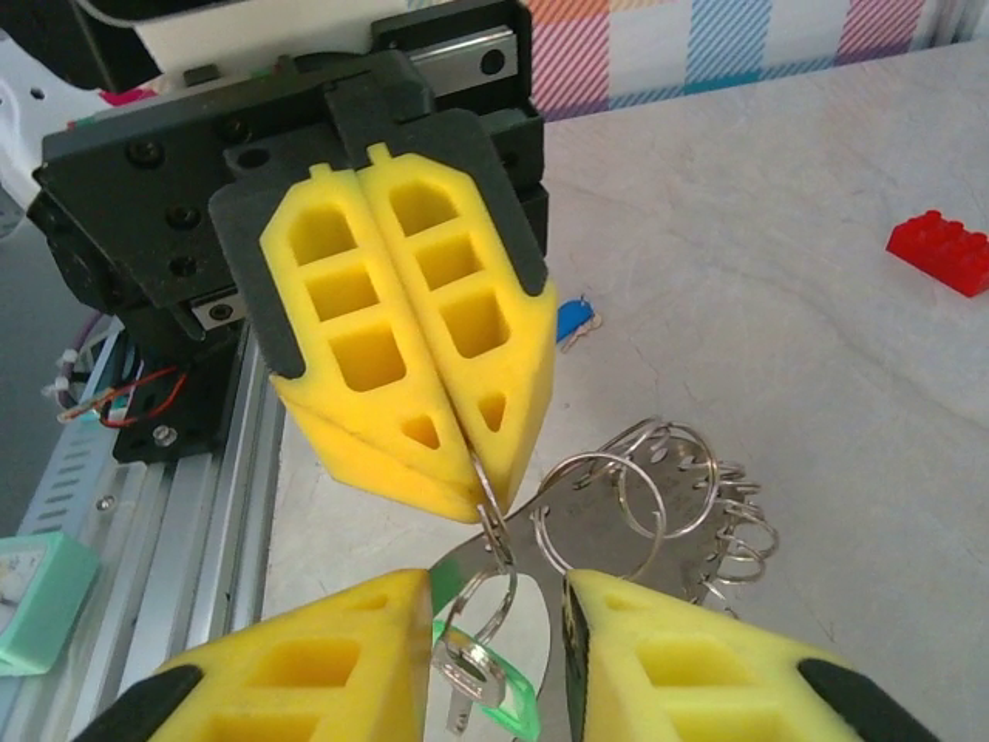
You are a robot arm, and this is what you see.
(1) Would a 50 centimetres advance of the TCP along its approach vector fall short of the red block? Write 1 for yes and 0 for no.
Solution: 0
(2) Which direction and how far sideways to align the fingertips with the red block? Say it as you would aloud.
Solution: twenty-nine centimetres to the right
